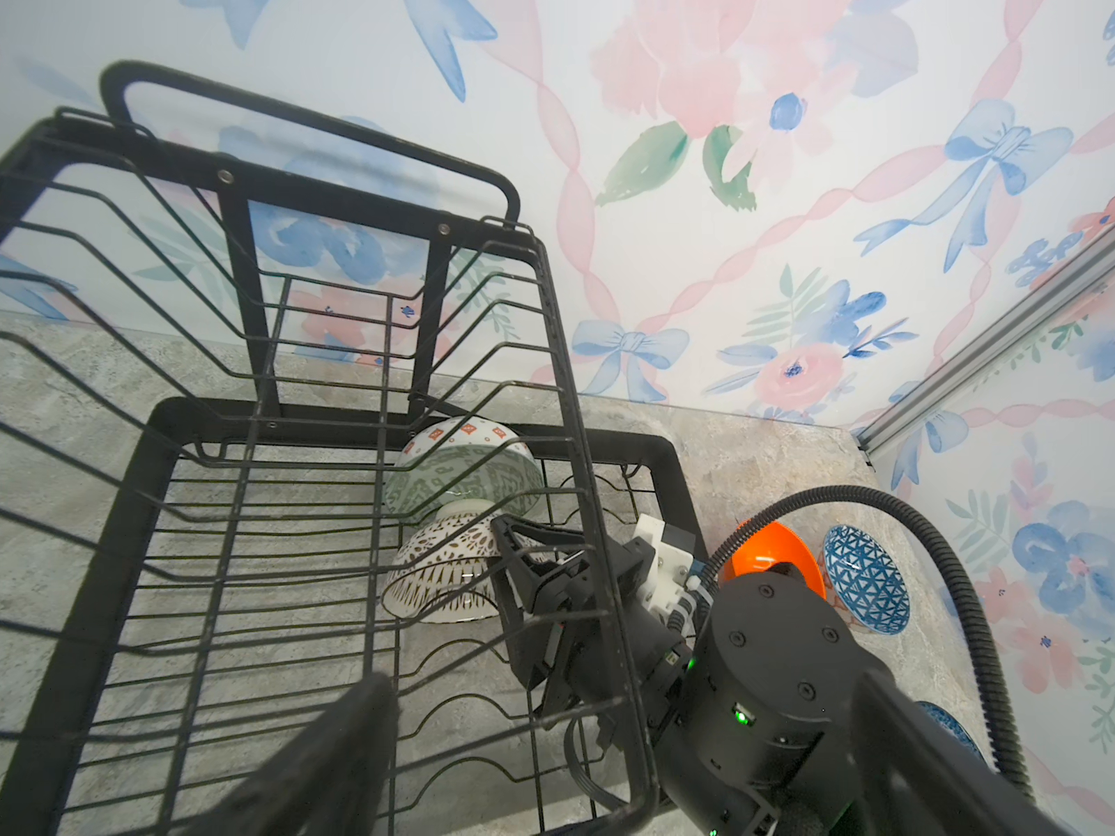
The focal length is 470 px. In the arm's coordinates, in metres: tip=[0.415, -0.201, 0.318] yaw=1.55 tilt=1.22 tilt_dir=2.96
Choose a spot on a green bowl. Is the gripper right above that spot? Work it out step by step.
Green bowl: pixel (466, 469)
Where the gripper would land: (432, 817)
Error right in the picture ≈ -0.033 m, after correcting for the viewing angle (in raw pixels, the point is right of the landing spot)
Error up in the picture ≈ 0.182 m
Picture right, in the arm's axes = (cos(yaw), sin(yaw)) = (cos(1.55), sin(1.55)) = (0.021, 1.000)
Picture up, in the arm's axes = (-sin(yaw), cos(yaw)) = (-1.000, 0.021)
Move = error right × picture right + error up × picture up = -0.033 × (0.021, 1.000) + 0.182 × (-1.000, 0.021) = (-0.183, -0.029) m
Goal = tip + move = (0.415, -0.201) + (-0.183, -0.029) = (0.232, -0.230) m
Distance to move = √((-0.183)² + (-0.029)²) = 0.185 m
Lined up (within 0.02 m)? 0.185 ≥ 0.02, so no
